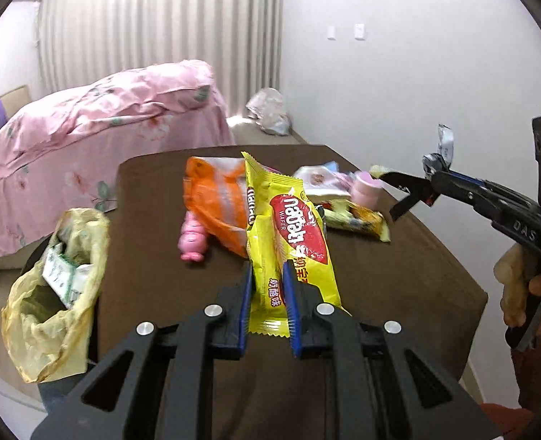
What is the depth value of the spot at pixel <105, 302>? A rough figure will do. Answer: 18 cm
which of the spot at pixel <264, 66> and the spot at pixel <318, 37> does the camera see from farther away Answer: the spot at pixel <264, 66>
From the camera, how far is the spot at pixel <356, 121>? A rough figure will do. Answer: 105 cm
